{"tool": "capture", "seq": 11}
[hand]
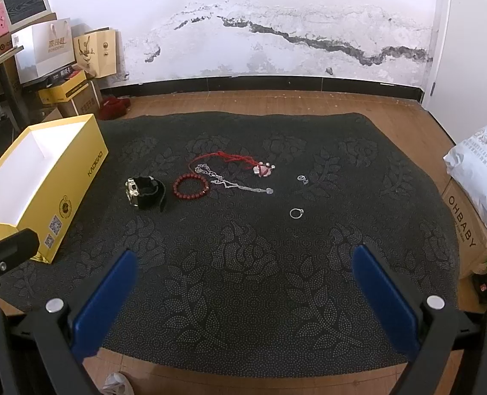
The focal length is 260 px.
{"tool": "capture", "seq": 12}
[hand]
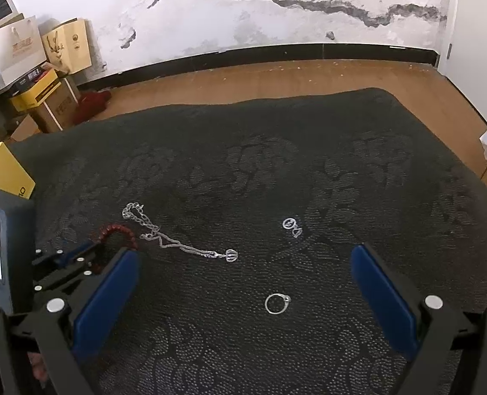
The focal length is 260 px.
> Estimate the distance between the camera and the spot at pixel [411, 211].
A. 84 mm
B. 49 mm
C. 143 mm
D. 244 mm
D
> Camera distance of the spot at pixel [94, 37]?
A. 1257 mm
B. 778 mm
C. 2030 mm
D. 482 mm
A
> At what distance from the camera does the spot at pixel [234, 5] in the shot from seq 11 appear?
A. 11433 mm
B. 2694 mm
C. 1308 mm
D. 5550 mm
C
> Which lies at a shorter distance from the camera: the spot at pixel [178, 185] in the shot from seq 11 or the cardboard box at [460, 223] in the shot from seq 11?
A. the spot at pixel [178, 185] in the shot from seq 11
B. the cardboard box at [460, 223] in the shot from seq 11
A
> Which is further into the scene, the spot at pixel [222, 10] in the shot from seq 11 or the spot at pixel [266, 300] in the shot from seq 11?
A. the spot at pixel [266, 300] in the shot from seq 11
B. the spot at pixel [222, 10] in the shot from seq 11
B
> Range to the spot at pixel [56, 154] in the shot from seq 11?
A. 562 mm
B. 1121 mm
A
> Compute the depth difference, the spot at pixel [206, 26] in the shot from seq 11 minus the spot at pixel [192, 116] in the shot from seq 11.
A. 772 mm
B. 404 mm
A
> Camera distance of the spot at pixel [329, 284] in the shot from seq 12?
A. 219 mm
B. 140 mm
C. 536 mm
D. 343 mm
A
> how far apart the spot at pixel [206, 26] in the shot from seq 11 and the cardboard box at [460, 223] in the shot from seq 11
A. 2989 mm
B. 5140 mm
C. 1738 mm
C
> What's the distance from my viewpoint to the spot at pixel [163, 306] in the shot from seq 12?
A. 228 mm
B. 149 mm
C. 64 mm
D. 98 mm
A
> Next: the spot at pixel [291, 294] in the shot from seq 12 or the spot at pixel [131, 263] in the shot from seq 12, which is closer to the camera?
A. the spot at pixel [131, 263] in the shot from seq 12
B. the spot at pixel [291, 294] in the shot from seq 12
A
